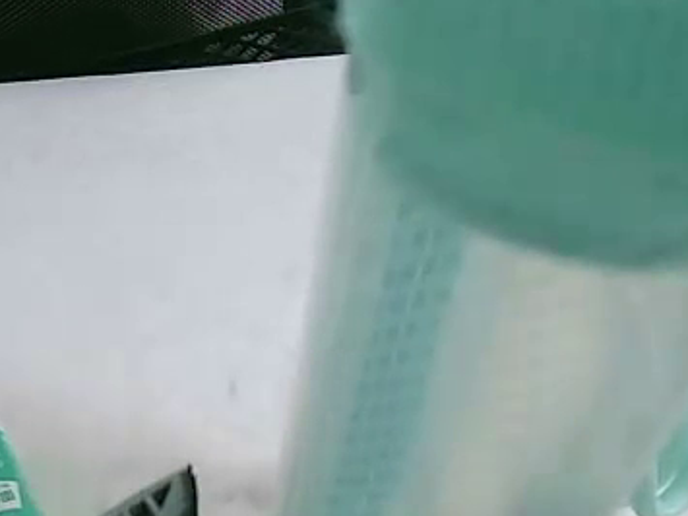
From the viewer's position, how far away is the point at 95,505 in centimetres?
26.1

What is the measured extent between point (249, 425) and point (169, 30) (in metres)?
0.448

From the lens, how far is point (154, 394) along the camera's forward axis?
0.297 m

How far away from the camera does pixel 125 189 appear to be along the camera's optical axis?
15.30 inches

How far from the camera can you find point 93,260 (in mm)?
350

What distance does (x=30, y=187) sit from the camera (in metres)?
0.388

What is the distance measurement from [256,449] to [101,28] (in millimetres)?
461

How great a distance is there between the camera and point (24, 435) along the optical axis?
0.924ft

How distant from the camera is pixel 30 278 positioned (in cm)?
34.2

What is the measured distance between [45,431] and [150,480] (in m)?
0.043

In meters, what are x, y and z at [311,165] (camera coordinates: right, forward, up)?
(-0.015, 0.404, 0.042)

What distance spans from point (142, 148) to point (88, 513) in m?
0.203

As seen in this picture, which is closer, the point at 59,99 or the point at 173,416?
the point at 173,416

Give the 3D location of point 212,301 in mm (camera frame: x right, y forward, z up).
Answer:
(-51, 334, -17)

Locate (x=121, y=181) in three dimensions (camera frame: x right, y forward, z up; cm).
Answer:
(-10.1, 39.3, 3.5)

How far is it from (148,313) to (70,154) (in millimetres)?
120

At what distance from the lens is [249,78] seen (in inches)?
18.25

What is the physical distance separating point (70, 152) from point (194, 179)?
66 millimetres

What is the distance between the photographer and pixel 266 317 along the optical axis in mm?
328
